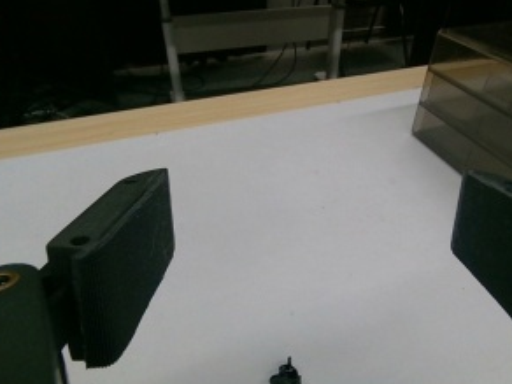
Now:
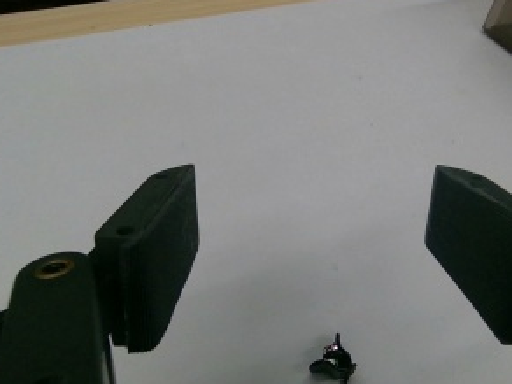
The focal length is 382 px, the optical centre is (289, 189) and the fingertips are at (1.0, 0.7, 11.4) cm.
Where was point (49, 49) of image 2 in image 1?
[78, 153]
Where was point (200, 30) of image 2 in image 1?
[194, 137]
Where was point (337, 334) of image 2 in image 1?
[289, 357]
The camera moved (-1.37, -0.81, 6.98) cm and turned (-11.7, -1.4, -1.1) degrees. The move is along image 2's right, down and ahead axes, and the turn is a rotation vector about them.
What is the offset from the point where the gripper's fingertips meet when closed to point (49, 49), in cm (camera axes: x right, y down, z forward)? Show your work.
Match in image 1: (78, 153)
Lens distortion: small
With the camera's turn undone = (78, 153) rotated by (11.7, 1.4, 1.1) degrees = (83, 68)
Disparity in x = 83 − 49 = 34 px
Pixels from centre = 83 − 289 = -206 px
Depth = (focal length × move right − pixels from centre × move ahead) / disparity = (382 × (-1.37) − (-206) × 6.98) / 34 = (-523.34 − (-1437.88)) / 34 = 914.54 / 34 = 26.9 cm
Right of the camera ≈ -17.0 cm
Down from the camera ≈ -10.0 cm
Offset = (right, down, depth) − fingertips = (-17.0, -10.0, 26.9) − (1.0, 0.7, 11.4) = (-18.0, -10.7, 15.5) cm
Between the fingers? no
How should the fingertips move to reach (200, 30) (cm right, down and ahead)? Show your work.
Match in image 1: (194, 137)
Lens distortion: small
With the camera's turn undone = (194, 137) rotated by (11.7, 1.4, 1.1) degrees = (201, 53)
Disparity in y = 53 − 30 = 23 px
Pixels from centre = 53 − 189 = -136 px
Depth = (focal length × move down − pixels from centre × move ahead) / disparity = (382 × (-0.81) − (-136) × 6.98) / 23 = (-309.42 − (-949.28)) / 23 = 639.86 / 23 = 27.8 cm
Right of the camera = (x − centre x) × depth / focal length = (200 − 289) × 27.8 / 382 = -6.5 cm
Down from the camera = (y − centre y) × depth / focal length = (30 − 189) × 27.8 / 382 = -11.6 cm
Offset = (right, down, depth) − fingertips = (-6.5, -11.6, 27.8) − (1.0, 0.7, 11.4) = (-7.5, -12.3, 16.4) cm
Between the fingers? no
